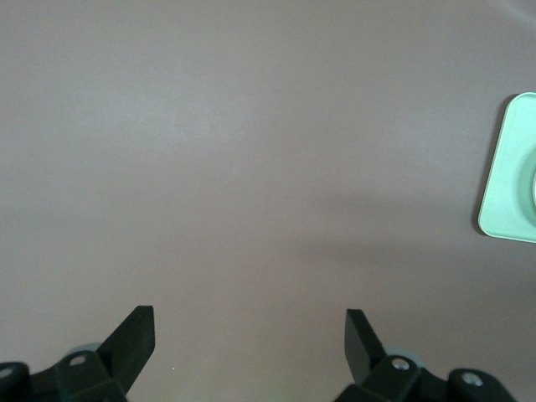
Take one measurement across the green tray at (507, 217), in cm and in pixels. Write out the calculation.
Physical size ≈ 24.4 cm
Edges: (507, 107), (507, 238)
Apparent size = 238 − 107 = 131 px
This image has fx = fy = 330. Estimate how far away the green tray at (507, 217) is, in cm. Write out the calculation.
Distance = focal length × physical size / apparent size = 330 × 24.4 / 131 = 61.5 cm
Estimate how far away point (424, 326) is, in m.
0.651
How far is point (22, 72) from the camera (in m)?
0.587
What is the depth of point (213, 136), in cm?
60.1
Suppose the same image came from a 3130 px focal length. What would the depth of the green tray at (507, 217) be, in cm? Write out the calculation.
Distance = focal length × physical size / apparent size = 3130 × 24.4 / 131 = 583.0 cm
